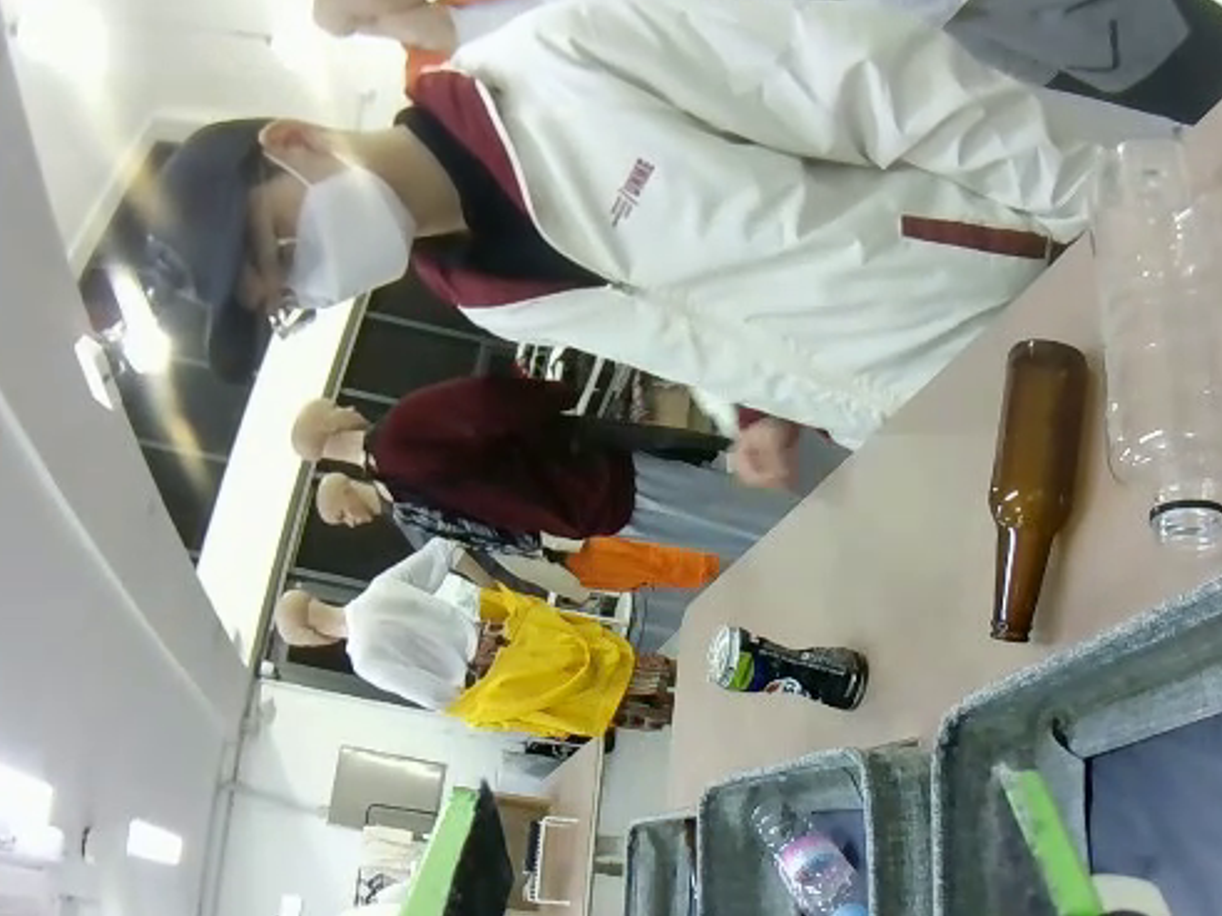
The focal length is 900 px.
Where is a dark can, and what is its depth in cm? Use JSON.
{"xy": [745, 660], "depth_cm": 75.1}
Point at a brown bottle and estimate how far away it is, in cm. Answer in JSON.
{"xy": [1036, 441], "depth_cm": 54.8}
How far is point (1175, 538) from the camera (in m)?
0.411
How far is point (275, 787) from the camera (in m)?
5.208
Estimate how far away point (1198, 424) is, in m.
0.399
